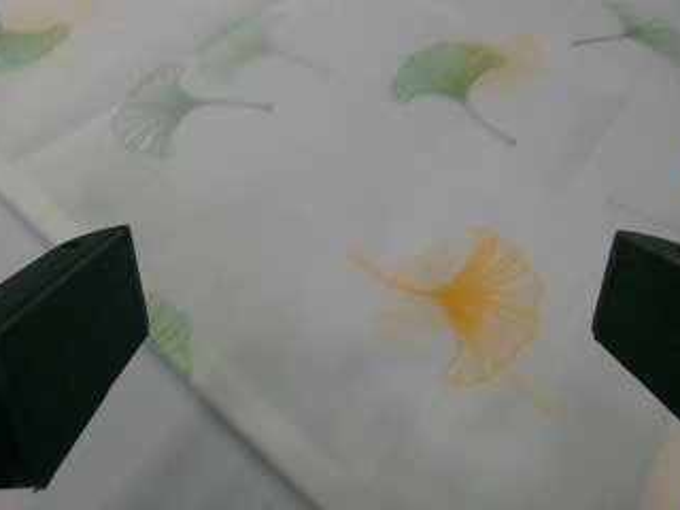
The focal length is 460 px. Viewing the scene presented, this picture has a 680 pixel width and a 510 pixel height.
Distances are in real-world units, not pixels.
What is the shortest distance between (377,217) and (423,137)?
0.05m

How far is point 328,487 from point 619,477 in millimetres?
79

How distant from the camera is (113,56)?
0.21 meters

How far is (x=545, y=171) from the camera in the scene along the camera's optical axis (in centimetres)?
18.0

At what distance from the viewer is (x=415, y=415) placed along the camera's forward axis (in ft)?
0.43

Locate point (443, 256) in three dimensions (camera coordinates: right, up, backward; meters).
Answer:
(0.035, 0.000, -0.159)

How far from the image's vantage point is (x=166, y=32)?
0.22 metres

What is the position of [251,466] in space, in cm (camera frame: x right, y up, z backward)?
(-2.4, -5.6, -12.3)

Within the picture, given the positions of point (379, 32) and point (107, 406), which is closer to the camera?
point (107, 406)

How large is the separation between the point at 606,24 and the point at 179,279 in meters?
0.24

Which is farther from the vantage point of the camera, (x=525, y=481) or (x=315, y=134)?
(x=315, y=134)

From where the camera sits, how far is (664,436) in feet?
0.43

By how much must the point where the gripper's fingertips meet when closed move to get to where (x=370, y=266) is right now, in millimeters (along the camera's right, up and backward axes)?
(1, -2, -44)

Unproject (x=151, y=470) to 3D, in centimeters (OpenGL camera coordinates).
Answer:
(-5.0, -5.7, -12.1)

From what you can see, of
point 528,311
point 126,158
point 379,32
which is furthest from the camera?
point 379,32

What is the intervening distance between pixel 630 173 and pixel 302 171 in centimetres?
12.8

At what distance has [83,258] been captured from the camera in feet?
0.24

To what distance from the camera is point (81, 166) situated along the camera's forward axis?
0.18 metres

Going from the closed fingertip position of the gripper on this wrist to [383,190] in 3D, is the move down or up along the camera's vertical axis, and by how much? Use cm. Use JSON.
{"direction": "up", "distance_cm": 2.6}

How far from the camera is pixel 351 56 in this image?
0.706 ft

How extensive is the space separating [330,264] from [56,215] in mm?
100

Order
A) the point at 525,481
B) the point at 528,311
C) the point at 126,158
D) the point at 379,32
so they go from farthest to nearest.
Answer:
the point at 379,32 > the point at 126,158 > the point at 528,311 > the point at 525,481

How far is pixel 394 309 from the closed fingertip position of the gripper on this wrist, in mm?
41

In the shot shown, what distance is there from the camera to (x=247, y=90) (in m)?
0.20

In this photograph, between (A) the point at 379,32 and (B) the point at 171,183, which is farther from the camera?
(A) the point at 379,32

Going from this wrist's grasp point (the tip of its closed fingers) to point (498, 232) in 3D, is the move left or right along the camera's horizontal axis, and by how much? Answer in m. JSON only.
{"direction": "right", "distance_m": 0.047}

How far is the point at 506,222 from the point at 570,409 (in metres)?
0.07
